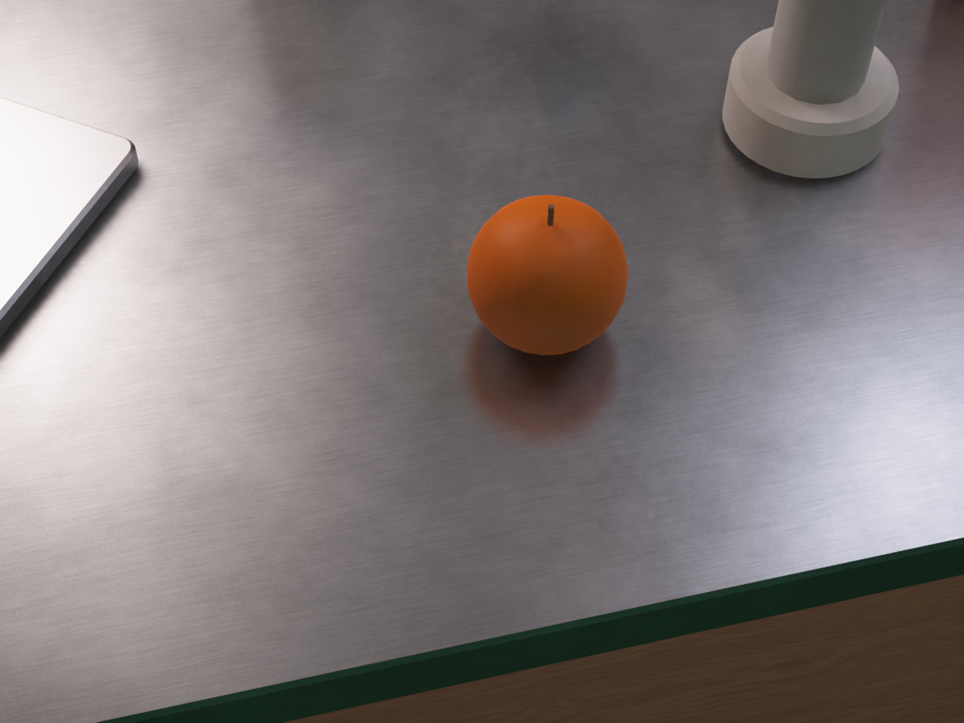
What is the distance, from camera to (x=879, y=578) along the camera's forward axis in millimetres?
620

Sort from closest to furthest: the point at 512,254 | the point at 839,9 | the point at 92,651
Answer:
1. the point at 92,651
2. the point at 512,254
3. the point at 839,9

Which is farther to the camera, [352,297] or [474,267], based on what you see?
[352,297]

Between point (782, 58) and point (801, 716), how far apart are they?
35.85 inches

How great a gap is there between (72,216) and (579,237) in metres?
0.233

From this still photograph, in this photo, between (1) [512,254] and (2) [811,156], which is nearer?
(1) [512,254]

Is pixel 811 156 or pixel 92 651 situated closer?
pixel 92 651

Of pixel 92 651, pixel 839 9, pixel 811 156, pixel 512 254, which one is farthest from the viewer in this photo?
pixel 811 156

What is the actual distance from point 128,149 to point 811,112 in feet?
1.032

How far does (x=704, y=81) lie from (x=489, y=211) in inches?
5.50

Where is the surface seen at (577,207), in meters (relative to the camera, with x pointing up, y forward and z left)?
(0.063, 0.641, -0.039)

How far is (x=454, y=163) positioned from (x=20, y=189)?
0.652 ft

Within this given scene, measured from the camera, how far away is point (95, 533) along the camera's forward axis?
611 mm

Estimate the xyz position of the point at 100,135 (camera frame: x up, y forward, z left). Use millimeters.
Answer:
(106, 731, 178)

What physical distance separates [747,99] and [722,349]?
0.418ft

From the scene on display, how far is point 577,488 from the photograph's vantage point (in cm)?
62.6

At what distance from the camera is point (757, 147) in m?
0.729

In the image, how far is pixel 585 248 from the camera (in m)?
0.627

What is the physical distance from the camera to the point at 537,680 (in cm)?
149.1

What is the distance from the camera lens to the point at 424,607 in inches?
23.31

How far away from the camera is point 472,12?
80.7 cm

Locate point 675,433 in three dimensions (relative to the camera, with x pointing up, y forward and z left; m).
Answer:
(-0.030, 0.643, -0.079)

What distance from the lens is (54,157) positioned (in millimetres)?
722
